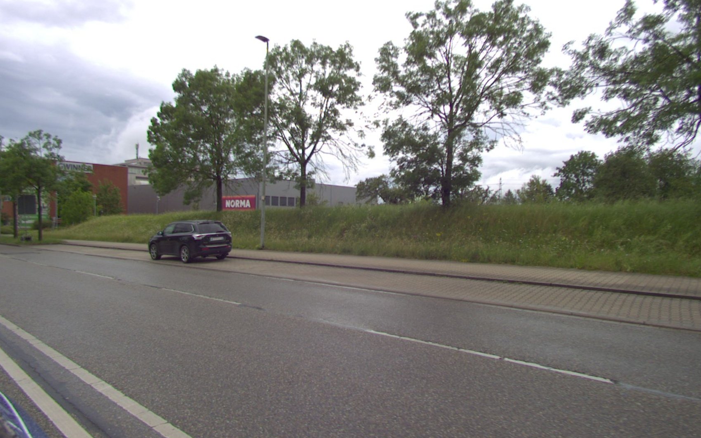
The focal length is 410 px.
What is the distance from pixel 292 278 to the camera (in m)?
11.8

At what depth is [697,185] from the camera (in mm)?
78043

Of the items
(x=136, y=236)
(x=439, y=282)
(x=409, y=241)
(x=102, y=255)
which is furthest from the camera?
(x=136, y=236)

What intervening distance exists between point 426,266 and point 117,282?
28.9ft

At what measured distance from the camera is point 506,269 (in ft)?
39.9

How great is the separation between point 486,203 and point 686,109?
8381mm

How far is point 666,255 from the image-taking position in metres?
10.9

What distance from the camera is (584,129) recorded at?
1525cm

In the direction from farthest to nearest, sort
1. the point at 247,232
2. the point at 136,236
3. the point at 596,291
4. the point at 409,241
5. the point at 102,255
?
the point at 136,236 → the point at 247,232 → the point at 102,255 → the point at 409,241 → the point at 596,291

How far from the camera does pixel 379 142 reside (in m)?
20.0

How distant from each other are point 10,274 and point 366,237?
529 inches

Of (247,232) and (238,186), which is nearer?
(247,232)

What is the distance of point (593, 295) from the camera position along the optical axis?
8654 mm

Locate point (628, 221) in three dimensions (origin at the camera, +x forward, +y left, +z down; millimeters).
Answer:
(14544, -9685, 67)

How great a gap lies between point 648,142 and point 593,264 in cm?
381

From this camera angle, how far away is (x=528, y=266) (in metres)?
12.6

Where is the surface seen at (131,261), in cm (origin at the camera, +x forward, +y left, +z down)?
(1817, 970, 182)

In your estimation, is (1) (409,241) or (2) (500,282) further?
(1) (409,241)

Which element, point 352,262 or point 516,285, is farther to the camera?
point 352,262

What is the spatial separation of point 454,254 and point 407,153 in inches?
240

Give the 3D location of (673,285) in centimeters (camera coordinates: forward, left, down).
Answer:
(912, -703, 140)

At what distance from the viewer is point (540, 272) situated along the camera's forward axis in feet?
37.2

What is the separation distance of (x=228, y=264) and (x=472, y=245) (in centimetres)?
911
